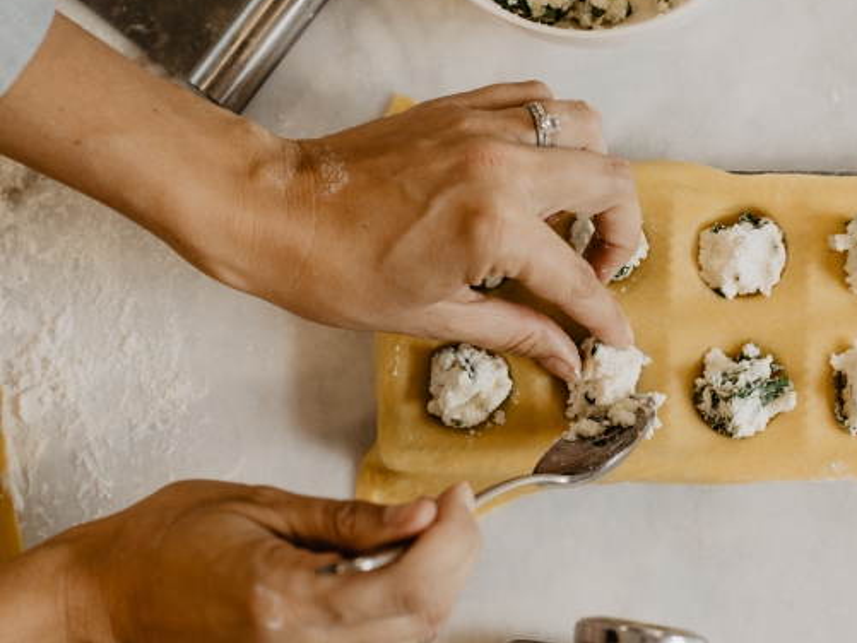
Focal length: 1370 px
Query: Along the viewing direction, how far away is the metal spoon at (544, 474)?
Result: Approx. 50.1 centimetres.
